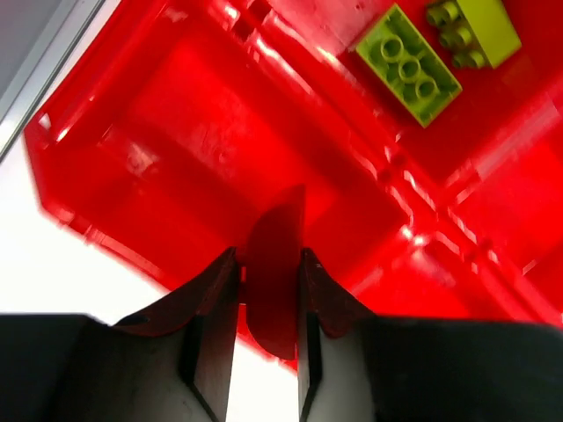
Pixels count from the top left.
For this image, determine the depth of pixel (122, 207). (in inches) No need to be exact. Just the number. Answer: 7
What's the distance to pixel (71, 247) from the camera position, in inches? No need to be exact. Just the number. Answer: 9
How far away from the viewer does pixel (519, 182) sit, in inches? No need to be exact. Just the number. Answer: 10
